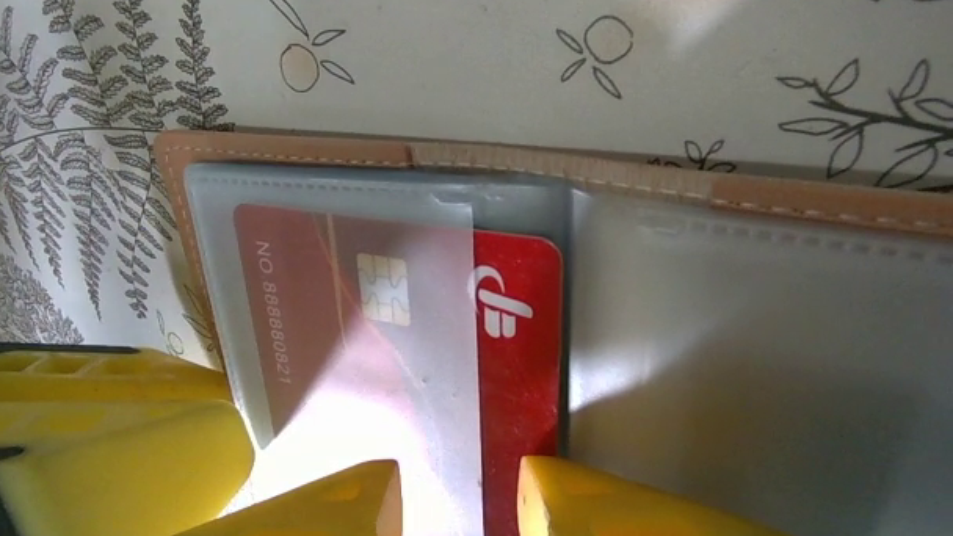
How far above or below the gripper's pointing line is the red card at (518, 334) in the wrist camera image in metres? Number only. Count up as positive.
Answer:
0.024
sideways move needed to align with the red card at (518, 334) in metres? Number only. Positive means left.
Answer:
-0.008
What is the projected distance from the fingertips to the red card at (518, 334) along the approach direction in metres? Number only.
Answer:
0.006
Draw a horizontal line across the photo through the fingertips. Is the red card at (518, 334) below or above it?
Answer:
above
